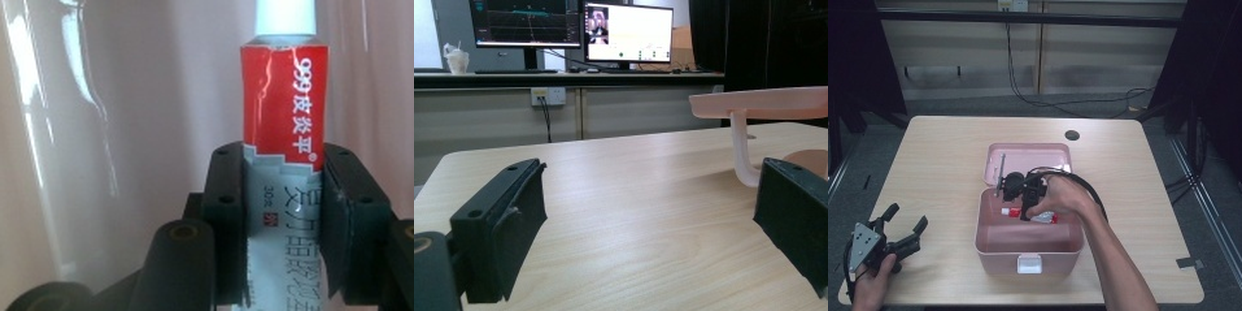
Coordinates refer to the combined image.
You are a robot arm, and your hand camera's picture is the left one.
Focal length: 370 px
The tube at (284,107) is at a depth of 0.084 metres.
The picture puts the surface at (317,78) at a depth of 0.082 metres.
Between the surface at (255,256) and the surface at (29,193), the more distant from the lens is the surface at (29,193).
The camera sees the surface at (404,69) at a depth of 0.159 metres.
In this image, the depth of the surface at (31,23) is roughly 0.176 metres.
The surface at (33,73) is at a depth of 0.181 metres.
